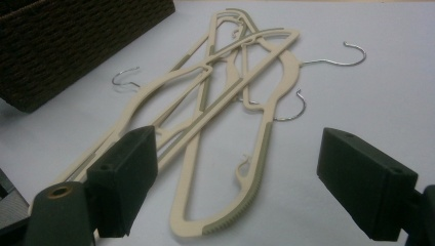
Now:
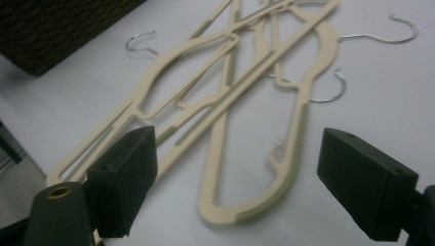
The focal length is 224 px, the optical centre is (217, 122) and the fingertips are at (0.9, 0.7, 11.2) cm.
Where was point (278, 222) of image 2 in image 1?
[243, 233]
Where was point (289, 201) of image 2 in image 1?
[253, 211]
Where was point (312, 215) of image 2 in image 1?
[274, 224]
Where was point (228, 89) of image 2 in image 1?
[201, 113]
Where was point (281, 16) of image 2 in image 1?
[251, 48]
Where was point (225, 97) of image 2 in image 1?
[198, 120]
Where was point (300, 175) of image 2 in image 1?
[262, 187]
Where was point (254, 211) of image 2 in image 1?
[220, 222]
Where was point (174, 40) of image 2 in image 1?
[156, 73]
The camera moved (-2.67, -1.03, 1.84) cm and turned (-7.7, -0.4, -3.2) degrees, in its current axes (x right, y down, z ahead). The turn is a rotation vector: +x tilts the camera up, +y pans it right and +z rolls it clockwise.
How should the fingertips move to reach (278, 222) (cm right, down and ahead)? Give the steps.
Match in image 1: (243, 233)
Lens distortion: small
With the camera's turn undone = (243, 233) rotated by (7.7, 0.4, 3.2) degrees = (238, 199)
Shift in x = 238 - 278 = -40 px
Pixels from centre = 238 - 217 = 21 px
Depth = (focal length * move right - pixels from centre * move ahead) / shift = (224 * (-2.67) - 21 * 1.84) / (-40) = (-598.08 - 38.64) / (-40) = -636.72 / (-40) = 15.9 cm
Right of the camera = (x - centre x) * depth / focal length = (278 - 217) * 15.9 / 224 = 4.3 cm
Down from the camera = (y - centre y) * depth / focal length = (222 - 122) * 15.9 / 224 = 7.1 cm
From the fingertips = (right, down, depth) - fingertips = (4.3, 7.1, 15.9) - (0.9, 0.7, 11.2) = (3.4, 6.4, 4.7) cm
Between the fingers? no
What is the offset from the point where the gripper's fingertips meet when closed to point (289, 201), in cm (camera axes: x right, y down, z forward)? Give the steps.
Match in image 1: (253, 211)
Lens distortion: small
With the camera's turn undone = (253, 211) rotated by (7.7, 0.4, 3.2) degrees = (249, 180)
Shift in x = 249 - 289 = -40 px
Pixels from centre = 249 - 217 = 32 px
Depth = (focal length * move right - pixels from centre * move ahead) / shift = (224 * (-2.67) - 32 * 1.84) / (-40) = (-598.08 - 58.88) / (-40) = -656.96 / (-40) = 16.4 cm
Right of the camera = (x - centre x) * depth / focal length = (289 - 217) * 16.4 / 224 = 5.3 cm
Down from the camera = (y - centre y) * depth / focal length = (201 - 122) * 16.4 / 224 = 5.8 cm
From the fingertips = (right, down, depth) - fingertips = (5.3, 5.8, 16.4) - (0.9, 0.7, 11.2) = (4.4, 5.1, 5.2) cm
Between the fingers? no
